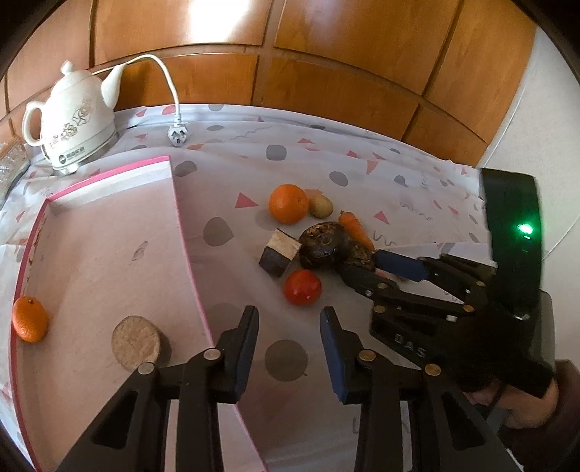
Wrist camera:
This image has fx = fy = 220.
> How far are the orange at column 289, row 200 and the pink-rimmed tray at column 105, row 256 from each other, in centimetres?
Looks like 18.5 centimetres.
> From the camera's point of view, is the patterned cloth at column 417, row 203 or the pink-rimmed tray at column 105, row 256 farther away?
The patterned cloth is deeper.
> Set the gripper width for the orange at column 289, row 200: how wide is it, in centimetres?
Somewhere near 3.9 centimetres.
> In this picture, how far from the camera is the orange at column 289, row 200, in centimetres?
Close to 21.0 centimetres.
